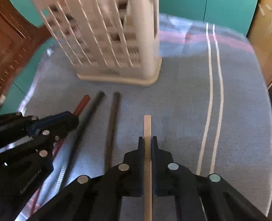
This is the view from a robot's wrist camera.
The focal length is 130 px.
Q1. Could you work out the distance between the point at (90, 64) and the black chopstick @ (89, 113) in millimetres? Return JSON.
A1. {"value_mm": 71}

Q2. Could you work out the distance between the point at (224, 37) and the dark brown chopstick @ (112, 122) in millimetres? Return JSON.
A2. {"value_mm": 241}

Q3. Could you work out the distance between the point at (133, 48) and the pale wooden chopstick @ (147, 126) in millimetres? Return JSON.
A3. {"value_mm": 84}

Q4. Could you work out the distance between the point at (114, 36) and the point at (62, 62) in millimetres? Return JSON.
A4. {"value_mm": 149}

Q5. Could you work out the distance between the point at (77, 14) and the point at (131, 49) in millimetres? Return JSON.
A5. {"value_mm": 75}

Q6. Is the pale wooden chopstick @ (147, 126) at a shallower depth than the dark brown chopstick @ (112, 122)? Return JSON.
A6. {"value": true}

